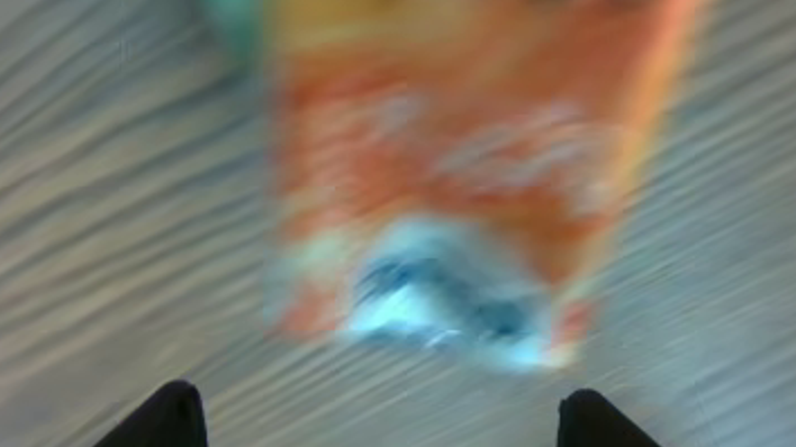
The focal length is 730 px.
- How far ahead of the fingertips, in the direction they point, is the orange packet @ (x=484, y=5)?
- 17 millimetres
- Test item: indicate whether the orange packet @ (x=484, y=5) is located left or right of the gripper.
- right
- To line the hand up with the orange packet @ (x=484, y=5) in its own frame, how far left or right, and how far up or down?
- 10 millimetres right, 51 millimetres up
